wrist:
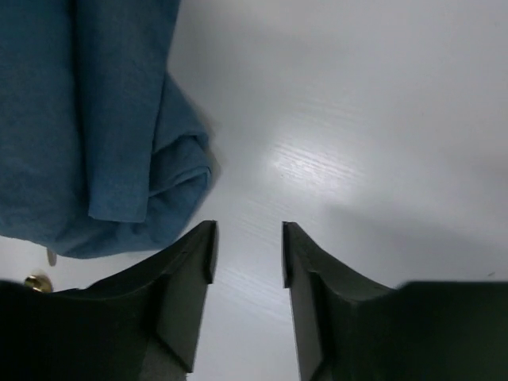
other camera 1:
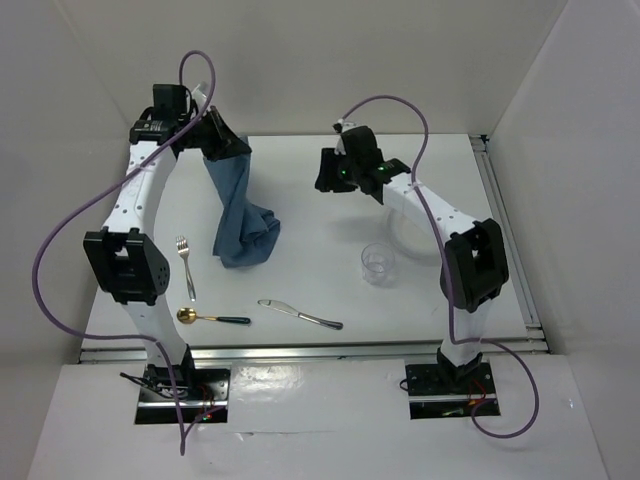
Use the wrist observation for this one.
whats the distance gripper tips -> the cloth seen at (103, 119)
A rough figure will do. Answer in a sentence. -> Distance from the claw tips to the cloth seen at (103, 119) is estimated at 0.24 m.
